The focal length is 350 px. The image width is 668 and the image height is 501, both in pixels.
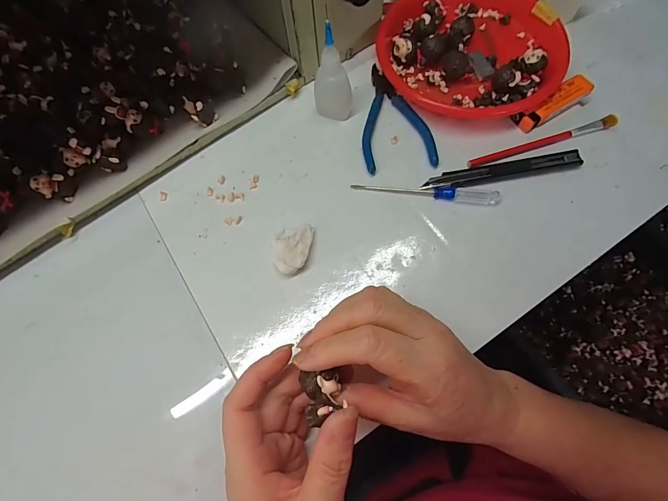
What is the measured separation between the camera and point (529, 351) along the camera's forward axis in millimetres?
652

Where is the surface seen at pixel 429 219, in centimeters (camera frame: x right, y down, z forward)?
(8.2, -2.7, 30.4)

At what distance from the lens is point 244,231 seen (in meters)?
0.312

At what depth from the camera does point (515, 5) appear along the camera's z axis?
1.198 ft

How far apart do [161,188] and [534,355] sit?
669 mm

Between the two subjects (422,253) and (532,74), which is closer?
(422,253)

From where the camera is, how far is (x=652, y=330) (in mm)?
679

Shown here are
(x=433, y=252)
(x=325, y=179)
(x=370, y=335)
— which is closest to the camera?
(x=370, y=335)

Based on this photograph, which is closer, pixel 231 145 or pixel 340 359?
pixel 340 359

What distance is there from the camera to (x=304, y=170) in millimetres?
331

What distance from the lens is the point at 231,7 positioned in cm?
36.5

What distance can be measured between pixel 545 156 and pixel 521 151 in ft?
0.068

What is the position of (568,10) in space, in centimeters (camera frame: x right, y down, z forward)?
(24.6, -25.2, 37.1)

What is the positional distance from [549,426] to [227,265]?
26.2cm

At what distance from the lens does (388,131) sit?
339mm

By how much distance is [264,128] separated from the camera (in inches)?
13.69

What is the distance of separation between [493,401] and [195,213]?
0.274 m

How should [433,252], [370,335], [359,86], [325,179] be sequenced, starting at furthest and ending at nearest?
[359,86] → [325,179] → [433,252] → [370,335]

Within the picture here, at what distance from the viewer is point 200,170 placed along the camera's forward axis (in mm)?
335

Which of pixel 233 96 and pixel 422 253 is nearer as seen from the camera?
pixel 422 253

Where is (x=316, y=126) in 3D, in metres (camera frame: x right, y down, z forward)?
(-0.017, -0.122, 0.348)

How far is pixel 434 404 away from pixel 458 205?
0.575ft

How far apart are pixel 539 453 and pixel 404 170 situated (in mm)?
234
